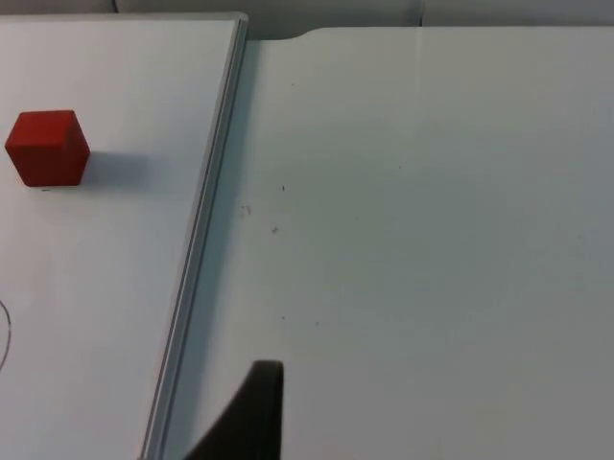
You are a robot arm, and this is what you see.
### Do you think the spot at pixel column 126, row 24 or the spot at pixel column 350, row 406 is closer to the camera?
spot at pixel column 350, row 406

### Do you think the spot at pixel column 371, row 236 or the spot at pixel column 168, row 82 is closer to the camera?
spot at pixel column 371, row 236

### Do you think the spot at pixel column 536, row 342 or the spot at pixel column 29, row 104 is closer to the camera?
spot at pixel column 536, row 342

